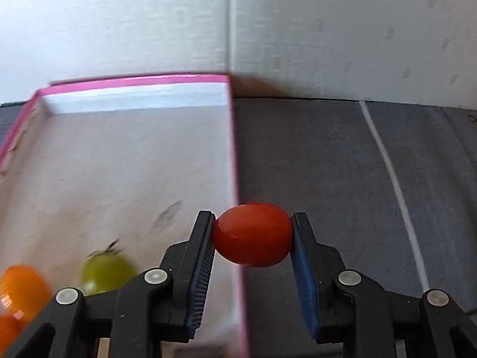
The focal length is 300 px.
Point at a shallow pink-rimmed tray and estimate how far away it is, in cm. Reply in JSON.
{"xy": [96, 163], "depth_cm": 20.8}
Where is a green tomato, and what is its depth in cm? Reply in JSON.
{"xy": [106, 270], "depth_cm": 12.7}
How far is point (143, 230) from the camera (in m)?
0.17
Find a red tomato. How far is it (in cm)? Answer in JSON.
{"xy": [254, 235], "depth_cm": 10.3}
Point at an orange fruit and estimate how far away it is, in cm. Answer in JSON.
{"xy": [23, 290], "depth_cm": 11.2}
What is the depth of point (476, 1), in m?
0.18
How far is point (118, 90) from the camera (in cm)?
23.6
